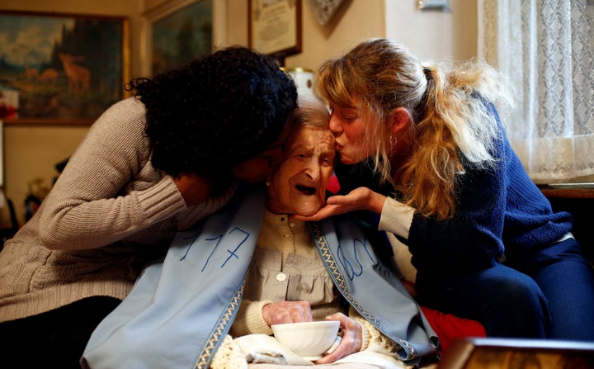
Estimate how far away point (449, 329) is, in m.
1.709
